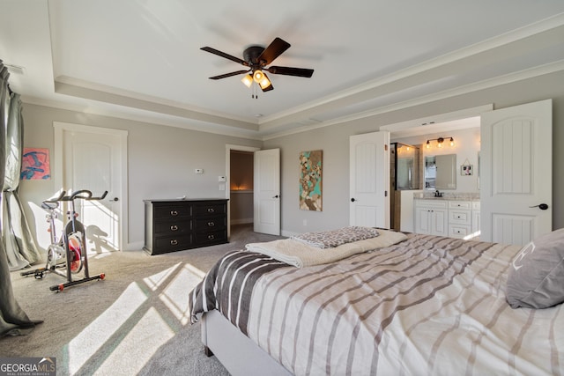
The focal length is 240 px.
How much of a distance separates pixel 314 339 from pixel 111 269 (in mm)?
3327

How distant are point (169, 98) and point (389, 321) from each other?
4.29m

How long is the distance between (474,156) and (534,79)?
2.52 meters

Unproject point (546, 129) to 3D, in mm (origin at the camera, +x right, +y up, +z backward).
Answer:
(2695, 601, -2479)

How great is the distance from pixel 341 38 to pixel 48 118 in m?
4.12

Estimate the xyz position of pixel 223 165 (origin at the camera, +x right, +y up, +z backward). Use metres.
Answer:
(-1.27, 0.50, -5.29)

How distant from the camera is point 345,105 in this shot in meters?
3.74

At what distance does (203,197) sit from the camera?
5000 millimetres

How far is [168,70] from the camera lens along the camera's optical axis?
303 centimetres

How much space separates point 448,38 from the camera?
7.82 ft

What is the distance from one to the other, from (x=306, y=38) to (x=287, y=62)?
0.53 metres

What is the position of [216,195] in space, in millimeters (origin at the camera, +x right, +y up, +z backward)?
(-1406, -151, -5215)

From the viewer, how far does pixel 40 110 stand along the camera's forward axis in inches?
136

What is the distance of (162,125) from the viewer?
4484 mm

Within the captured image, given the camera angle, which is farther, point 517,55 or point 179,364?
point 517,55

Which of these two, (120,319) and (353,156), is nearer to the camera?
(120,319)

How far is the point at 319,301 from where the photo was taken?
0.93 m

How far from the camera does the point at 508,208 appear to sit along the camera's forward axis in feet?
8.90

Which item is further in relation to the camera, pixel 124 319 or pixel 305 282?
pixel 124 319

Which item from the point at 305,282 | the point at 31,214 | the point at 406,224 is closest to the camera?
the point at 305,282

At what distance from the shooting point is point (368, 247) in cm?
168

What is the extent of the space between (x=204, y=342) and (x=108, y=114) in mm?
3945

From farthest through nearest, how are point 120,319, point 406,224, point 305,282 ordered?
point 406,224
point 120,319
point 305,282
